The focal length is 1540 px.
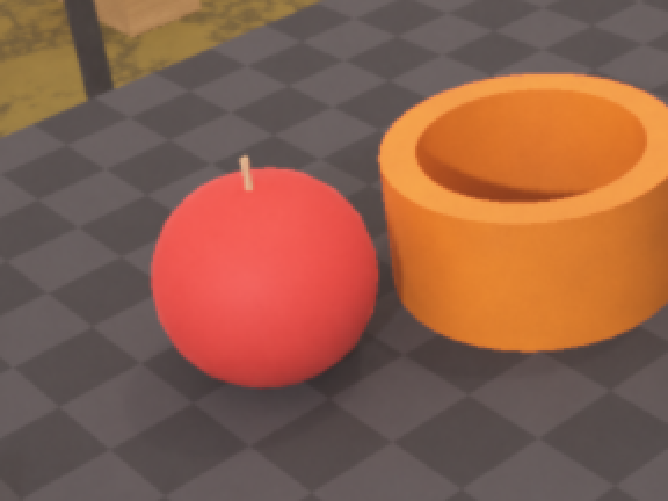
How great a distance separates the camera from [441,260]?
486 millimetres

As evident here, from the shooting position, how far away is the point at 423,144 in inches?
20.56

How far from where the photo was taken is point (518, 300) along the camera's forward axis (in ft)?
1.575

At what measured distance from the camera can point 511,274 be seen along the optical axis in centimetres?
47.6

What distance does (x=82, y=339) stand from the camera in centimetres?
52.7
